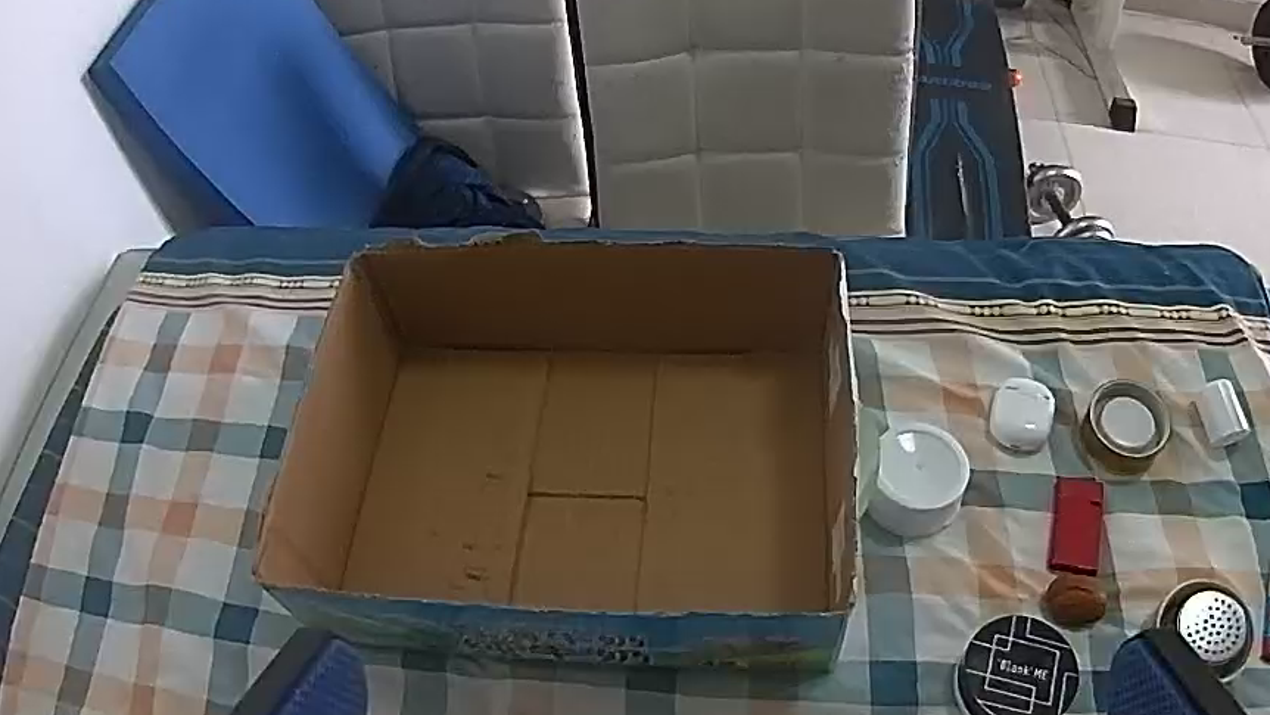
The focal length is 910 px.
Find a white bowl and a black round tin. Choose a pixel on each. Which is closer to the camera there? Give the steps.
White bowl: at (917, 479), depth ~ 56.6 cm
Black round tin: at (1017, 674), depth ~ 49.4 cm
Compare the depths: 49.4 < 56.6
Closer: black round tin
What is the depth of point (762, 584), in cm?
55.5
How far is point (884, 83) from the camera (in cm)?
99.5
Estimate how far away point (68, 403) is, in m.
0.641
